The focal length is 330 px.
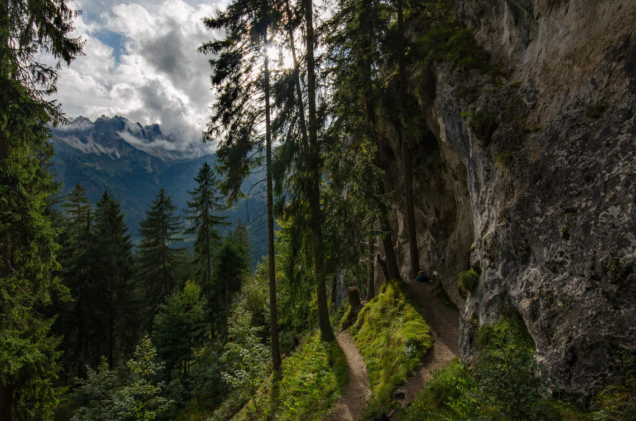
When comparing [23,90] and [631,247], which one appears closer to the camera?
[631,247]

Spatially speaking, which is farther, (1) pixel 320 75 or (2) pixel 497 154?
(1) pixel 320 75

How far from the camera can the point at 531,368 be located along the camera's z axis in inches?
137

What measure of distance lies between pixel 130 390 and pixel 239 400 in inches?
188

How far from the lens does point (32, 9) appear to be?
22.9 feet

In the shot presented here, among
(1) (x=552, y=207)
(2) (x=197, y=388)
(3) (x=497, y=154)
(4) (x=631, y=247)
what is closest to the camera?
(4) (x=631, y=247)

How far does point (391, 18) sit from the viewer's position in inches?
547

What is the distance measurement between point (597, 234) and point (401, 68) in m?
9.65

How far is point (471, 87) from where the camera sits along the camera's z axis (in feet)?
29.5

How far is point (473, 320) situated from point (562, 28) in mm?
6184

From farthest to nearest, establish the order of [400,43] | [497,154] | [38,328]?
[400,43] > [38,328] > [497,154]

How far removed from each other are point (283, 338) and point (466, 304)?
47.9ft

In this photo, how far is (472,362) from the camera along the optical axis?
6732mm

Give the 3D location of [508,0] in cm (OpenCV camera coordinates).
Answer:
(473, -526, 821)

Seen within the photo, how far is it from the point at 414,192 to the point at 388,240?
3450 mm

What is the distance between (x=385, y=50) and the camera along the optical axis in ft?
39.1

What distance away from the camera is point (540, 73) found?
689 centimetres

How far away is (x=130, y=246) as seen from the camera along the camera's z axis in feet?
112

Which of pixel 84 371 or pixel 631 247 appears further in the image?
pixel 84 371

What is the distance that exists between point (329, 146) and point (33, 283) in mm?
10379

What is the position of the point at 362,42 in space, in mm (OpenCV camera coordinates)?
(1690, -6537, 12498)

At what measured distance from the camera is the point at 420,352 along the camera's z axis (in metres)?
8.99

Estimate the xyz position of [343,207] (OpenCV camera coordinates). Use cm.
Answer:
(88, -12, 1177)
